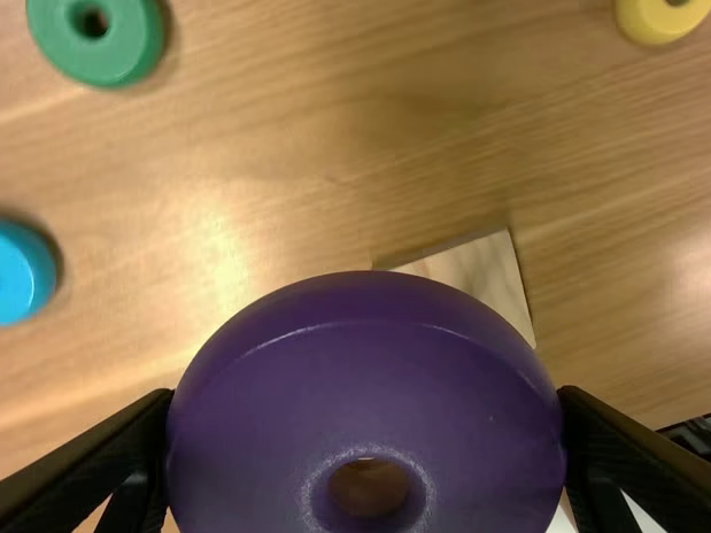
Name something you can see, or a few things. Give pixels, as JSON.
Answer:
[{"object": "dark green ring", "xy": [124, 54]}, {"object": "purple ring", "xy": [279, 392]}]

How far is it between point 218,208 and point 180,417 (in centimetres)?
19.8

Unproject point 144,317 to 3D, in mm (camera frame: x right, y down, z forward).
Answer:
(-130, 31, 277)

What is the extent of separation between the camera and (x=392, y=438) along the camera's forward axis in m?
0.08

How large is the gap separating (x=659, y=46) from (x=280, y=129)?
21.8 cm

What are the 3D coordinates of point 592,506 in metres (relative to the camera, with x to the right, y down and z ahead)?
(0.037, 0.037, 0.068)

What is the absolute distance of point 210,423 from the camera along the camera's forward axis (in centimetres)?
7.6

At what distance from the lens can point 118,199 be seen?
0.25 meters

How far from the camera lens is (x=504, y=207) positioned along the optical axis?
27.2 cm

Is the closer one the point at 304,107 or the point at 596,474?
the point at 596,474

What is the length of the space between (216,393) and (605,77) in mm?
274

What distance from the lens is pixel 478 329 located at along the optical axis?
7.6 cm

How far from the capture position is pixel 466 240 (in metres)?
0.27

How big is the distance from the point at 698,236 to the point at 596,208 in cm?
7.7

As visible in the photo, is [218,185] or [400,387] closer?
[400,387]

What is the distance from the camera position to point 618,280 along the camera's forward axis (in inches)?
11.56

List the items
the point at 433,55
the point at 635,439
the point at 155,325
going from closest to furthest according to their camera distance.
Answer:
the point at 635,439 → the point at 433,55 → the point at 155,325

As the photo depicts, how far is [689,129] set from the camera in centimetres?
26.4
